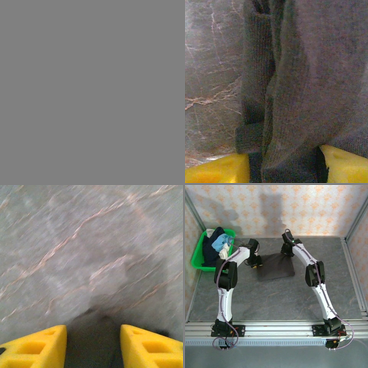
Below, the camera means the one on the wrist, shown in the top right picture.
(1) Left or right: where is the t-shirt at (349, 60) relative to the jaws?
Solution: Right
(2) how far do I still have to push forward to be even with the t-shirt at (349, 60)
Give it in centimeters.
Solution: 0.9 centimeters
